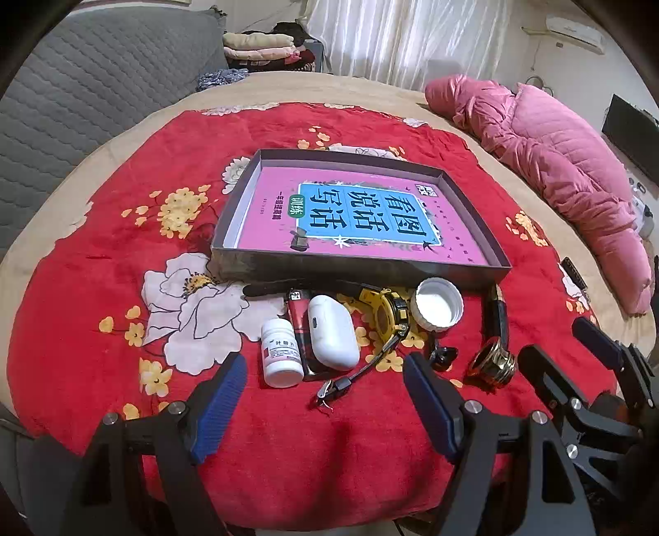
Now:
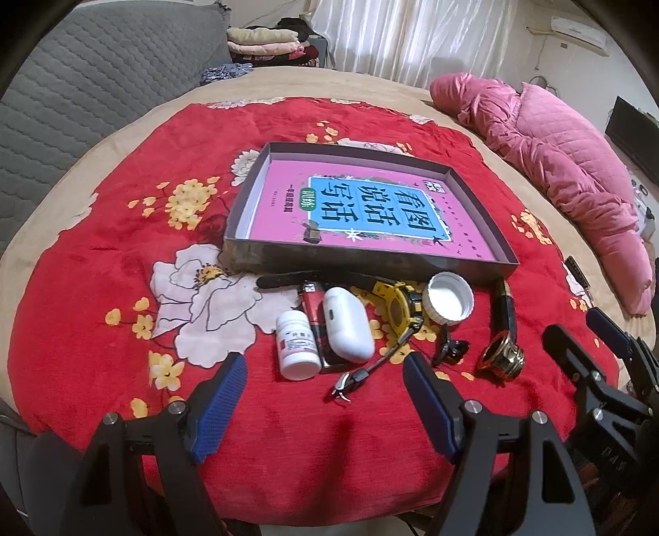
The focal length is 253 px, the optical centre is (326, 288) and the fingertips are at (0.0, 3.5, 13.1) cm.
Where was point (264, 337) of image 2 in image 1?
[250, 345]
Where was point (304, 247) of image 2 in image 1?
[292, 255]
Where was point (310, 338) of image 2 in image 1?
[293, 346]
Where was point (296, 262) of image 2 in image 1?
[283, 269]
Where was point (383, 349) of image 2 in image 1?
[369, 357]
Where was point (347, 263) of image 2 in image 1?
[334, 270]
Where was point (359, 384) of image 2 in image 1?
[342, 392]
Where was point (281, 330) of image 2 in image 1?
[265, 338]
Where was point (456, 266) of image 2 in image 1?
[446, 271]
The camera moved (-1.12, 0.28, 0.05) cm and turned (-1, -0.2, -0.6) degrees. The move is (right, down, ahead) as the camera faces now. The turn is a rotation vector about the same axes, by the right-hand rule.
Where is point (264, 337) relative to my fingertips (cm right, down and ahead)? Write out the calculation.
Same point in image 1: (250, 345)
Lens distortion: too large to triangulate
Estimated depth ≈ 18.5 cm
Right of the camera ≈ -4.7 cm
Down from the camera ≈ 3.7 cm
Offset = (right, down, depth) − fingertips = (-4.7, 3.7, 18.5) − (0.0, 3.5, 13.1) = (-4.7, 0.2, 5.4) cm
Would closing now pinch that exact spot? no
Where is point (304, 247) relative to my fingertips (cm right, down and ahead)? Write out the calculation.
Same point in image 1: (292, 255)
Lens distortion: too large to triangulate
Estimated depth ≈ 19.8 cm
Right of the camera = (x − centre x) × depth / focal length = (304 − 326) × 19.8 / 253 = -1.7 cm
Down from the camera = (y − centre y) × depth / focal length = (247 − 288) × 19.8 / 253 = -3.2 cm
Offset = (right, down, depth) − fingertips = (-1.7, -3.2, 19.8) − (0.0, 3.5, 13.1) = (-1.7, -6.7, 6.7) cm
Would closing now pinch that exact spot? no
